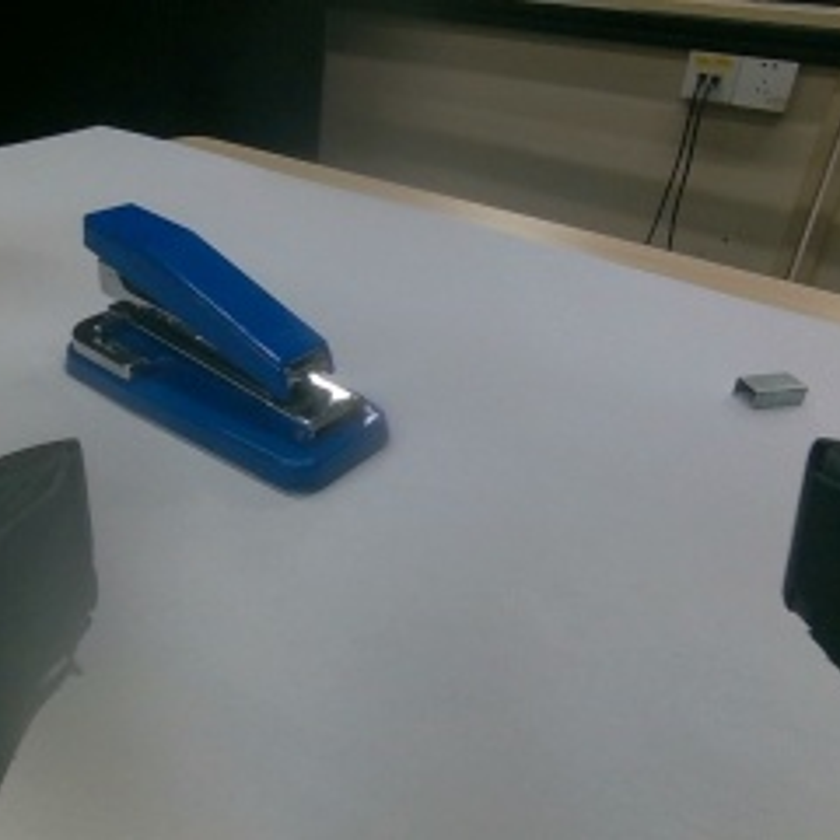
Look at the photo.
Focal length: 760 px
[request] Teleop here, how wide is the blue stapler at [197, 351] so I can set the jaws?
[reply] About 6 cm, judging by the image.
